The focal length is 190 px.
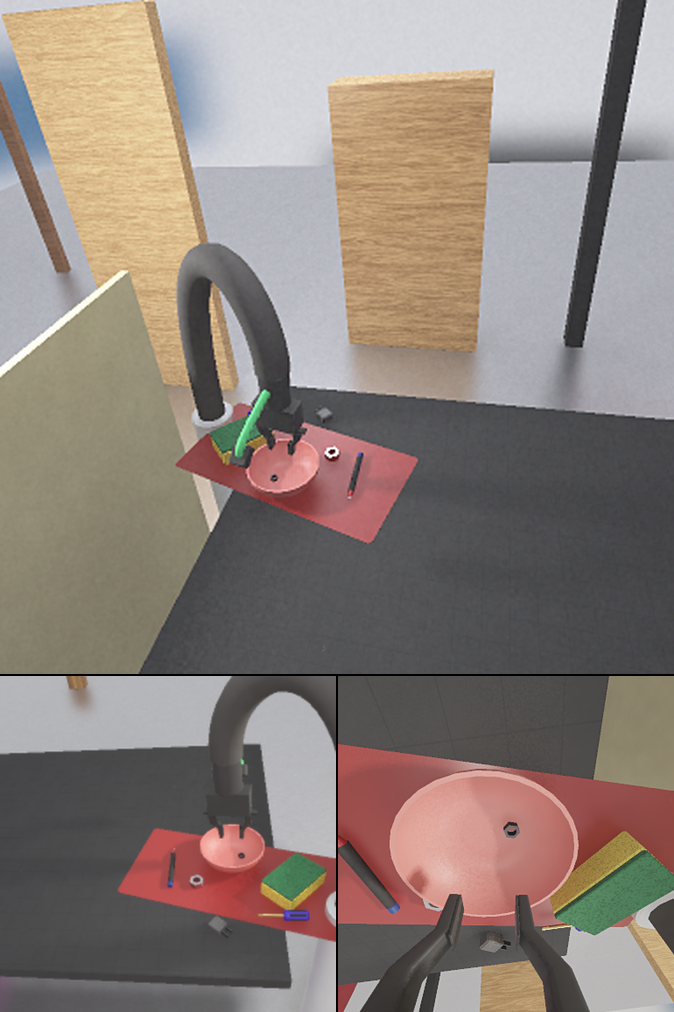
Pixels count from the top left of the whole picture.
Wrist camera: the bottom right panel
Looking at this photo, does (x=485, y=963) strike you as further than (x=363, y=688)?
Yes

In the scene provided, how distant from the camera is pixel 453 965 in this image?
338mm

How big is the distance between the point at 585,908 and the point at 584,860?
5.0 centimetres

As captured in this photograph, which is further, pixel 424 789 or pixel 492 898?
pixel 492 898

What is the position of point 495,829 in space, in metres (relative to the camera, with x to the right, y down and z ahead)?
(-0.009, -0.013, 0.173)

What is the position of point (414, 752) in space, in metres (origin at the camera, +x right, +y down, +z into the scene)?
(-0.066, -0.066, 0.137)

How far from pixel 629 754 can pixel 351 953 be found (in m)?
0.839

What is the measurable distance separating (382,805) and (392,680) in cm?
8.6

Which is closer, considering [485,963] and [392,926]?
[392,926]

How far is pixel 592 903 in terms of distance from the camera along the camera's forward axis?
0.629ft

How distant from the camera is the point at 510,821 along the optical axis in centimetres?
16.9

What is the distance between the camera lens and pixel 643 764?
1.781 feet

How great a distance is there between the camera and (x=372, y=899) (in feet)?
0.735

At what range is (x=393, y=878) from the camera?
207 mm

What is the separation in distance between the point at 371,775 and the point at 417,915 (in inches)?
6.99

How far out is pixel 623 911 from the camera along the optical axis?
20.3 centimetres

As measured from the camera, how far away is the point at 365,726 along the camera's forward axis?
0.126 metres
